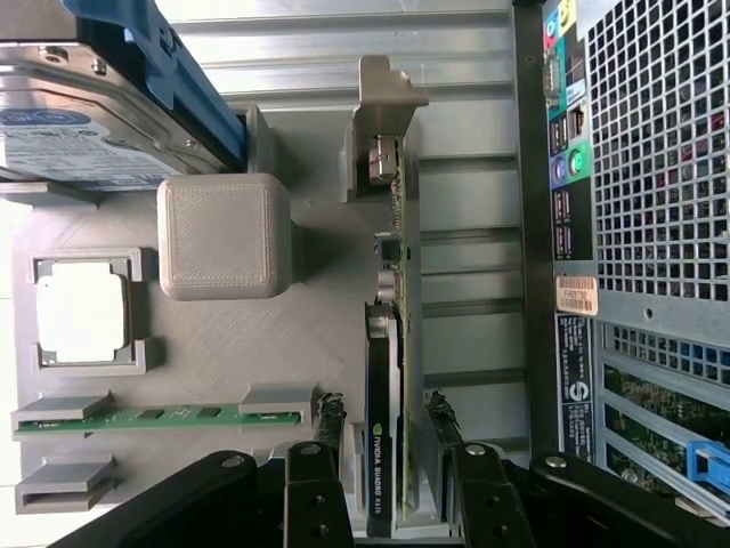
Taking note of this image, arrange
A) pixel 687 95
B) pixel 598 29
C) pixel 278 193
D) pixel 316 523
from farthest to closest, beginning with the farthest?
pixel 598 29, pixel 687 95, pixel 278 193, pixel 316 523

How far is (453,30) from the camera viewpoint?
24.6cm

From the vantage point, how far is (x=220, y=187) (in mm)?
102

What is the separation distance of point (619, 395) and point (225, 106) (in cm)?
21.9

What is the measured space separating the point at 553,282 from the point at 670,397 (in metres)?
0.080

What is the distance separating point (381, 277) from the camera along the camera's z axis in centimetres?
17.7

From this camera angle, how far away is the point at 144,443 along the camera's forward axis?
241mm

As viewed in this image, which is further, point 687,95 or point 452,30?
point 452,30

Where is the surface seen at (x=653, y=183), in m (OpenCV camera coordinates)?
(0.105, -0.035, 0.162)

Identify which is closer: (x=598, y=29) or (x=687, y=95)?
(x=687, y=95)

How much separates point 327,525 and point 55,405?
0.209 m

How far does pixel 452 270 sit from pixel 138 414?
0.181 m

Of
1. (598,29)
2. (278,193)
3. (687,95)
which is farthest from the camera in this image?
(598,29)

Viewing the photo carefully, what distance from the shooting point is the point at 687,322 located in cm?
14.5

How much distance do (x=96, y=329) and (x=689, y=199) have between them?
256 millimetres

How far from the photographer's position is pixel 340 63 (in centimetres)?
24.5

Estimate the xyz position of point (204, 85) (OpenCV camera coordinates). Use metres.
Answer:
(-0.052, -0.064, 0.147)

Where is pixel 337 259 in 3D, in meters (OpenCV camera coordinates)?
(-0.014, -0.010, 0.241)

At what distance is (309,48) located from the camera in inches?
9.62

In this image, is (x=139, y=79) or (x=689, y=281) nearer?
(x=139, y=79)

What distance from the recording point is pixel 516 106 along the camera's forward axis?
0.238 metres

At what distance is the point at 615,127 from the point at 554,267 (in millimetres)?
78

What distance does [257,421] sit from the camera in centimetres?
21.7
